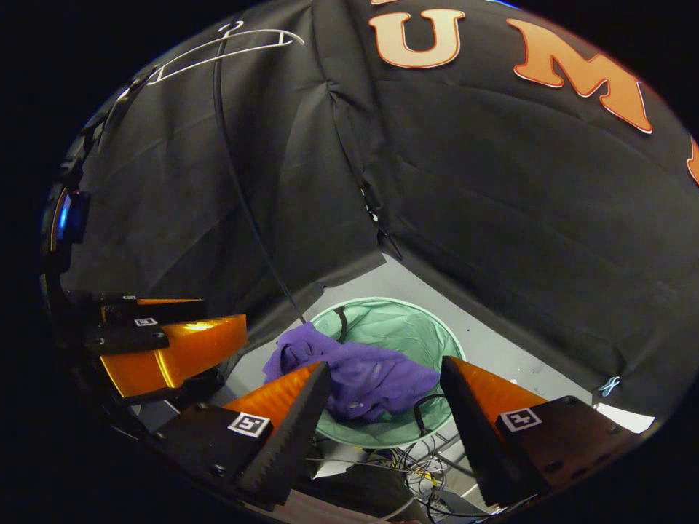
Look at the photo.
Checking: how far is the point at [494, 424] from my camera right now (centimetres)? About 5.8 cm from the camera.
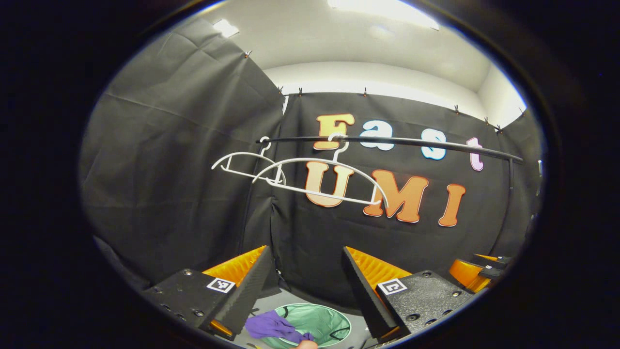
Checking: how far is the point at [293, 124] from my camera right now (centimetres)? About 124.1 cm from the camera.
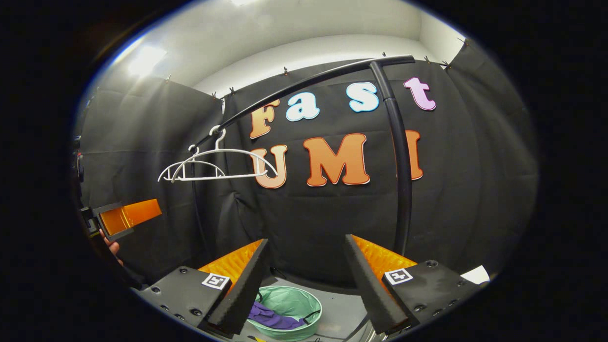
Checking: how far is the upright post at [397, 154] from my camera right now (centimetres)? About 16.5 cm from the camera.
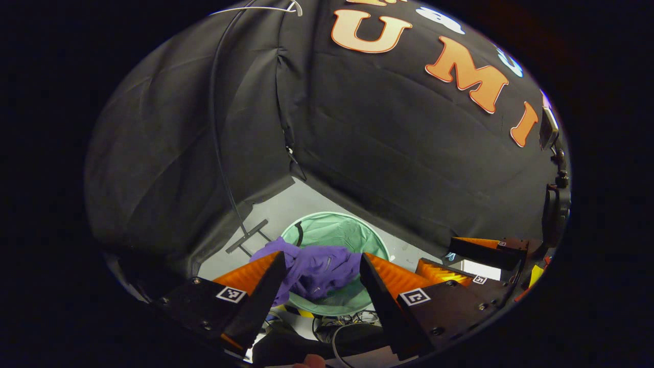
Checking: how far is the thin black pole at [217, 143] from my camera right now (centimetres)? About 32.8 cm from the camera.
